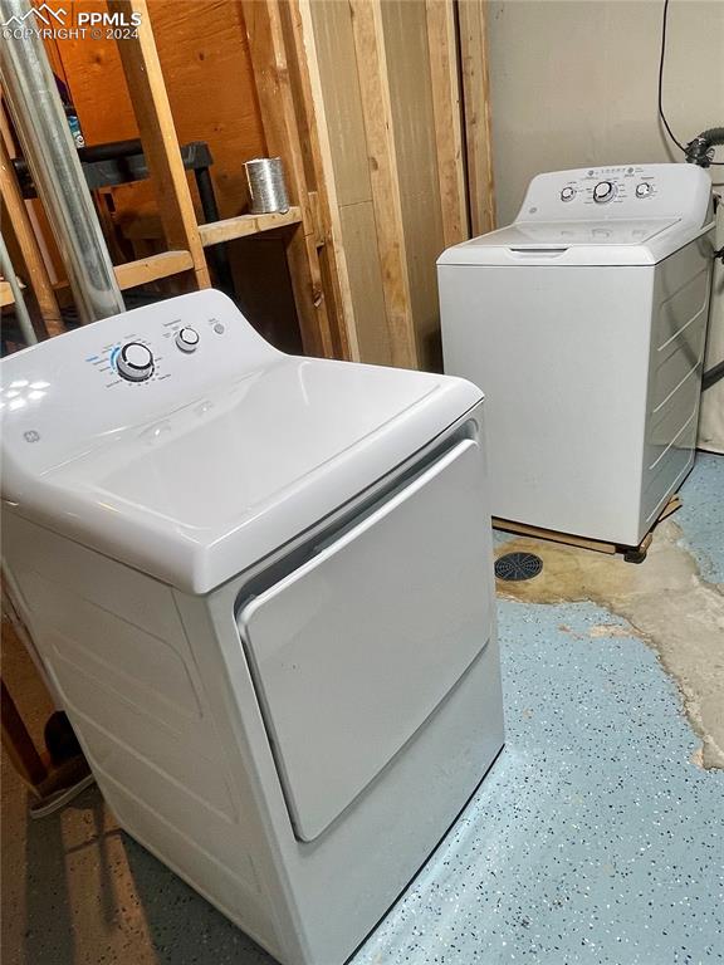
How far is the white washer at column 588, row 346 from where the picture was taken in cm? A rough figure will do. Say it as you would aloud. two hundred sixty-six centimetres
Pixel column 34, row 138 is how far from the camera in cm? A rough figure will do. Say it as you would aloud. one hundred ninety-nine centimetres
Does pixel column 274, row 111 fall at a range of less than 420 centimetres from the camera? yes
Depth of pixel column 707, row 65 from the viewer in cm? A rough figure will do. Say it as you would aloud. two hundred eighty-eight centimetres
